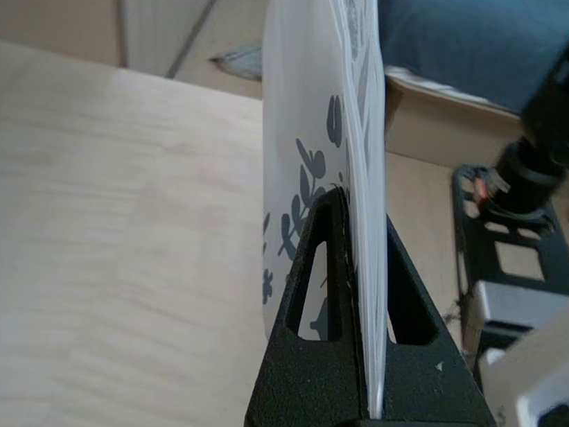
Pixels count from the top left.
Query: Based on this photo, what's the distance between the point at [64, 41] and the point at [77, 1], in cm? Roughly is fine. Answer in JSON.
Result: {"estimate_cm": 4}
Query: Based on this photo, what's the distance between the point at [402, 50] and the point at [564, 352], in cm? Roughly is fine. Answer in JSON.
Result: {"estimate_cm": 106}
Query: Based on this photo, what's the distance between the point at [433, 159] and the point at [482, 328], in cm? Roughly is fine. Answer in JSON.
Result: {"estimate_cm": 111}
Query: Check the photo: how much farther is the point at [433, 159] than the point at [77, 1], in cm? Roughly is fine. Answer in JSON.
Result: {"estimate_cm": 114}
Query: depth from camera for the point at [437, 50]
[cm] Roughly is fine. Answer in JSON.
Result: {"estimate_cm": 120}
